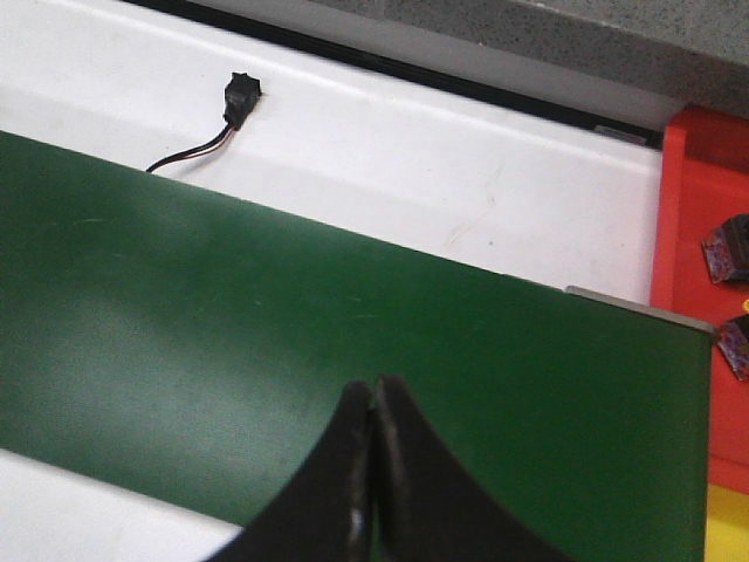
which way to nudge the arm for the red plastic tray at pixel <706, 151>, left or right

right

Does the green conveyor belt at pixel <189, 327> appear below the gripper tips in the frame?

Nope.

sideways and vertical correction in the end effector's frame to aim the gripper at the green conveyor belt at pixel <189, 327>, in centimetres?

Go 9.0 centimetres left and 5.2 centimetres down.

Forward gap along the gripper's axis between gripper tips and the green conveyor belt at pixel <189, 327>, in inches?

Roughly 6.0 inches.

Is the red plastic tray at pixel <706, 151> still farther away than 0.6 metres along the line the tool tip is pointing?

Nope.

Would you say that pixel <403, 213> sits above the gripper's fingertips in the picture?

Yep.

